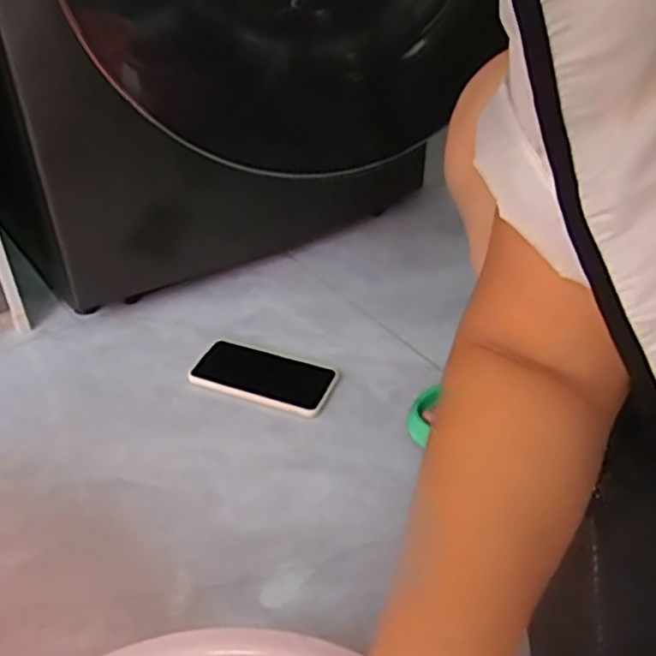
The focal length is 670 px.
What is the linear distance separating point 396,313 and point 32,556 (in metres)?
0.51

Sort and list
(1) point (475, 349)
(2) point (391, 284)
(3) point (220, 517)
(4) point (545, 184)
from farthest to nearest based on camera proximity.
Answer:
(2) point (391, 284), (3) point (220, 517), (1) point (475, 349), (4) point (545, 184)

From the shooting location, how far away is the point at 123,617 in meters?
0.56

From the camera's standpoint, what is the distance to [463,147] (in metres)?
0.41

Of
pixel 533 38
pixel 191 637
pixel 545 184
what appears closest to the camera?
pixel 533 38

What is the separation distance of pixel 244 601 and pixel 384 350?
353 millimetres

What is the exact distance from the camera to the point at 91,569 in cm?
59.7

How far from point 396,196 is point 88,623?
770mm

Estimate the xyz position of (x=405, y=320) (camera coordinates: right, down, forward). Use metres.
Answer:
(0.102, -0.010, 0.879)

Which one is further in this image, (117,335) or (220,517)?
(117,335)

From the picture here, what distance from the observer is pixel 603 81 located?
21.1 centimetres

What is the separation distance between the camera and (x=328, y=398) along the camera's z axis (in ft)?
2.46

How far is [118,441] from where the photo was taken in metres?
0.71

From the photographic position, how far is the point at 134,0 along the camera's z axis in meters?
1.09

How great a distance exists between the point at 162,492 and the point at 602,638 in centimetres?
42.8

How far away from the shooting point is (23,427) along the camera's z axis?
2.367 ft

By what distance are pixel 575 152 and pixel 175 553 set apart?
518 millimetres

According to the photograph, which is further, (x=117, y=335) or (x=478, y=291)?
(x=117, y=335)

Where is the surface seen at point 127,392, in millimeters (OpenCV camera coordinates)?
(-231, 74, 767)

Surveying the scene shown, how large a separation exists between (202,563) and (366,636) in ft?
0.54

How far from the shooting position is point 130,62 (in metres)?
1.03

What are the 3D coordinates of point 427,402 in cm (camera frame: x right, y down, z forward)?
(10.8, 8.0, 72.1)
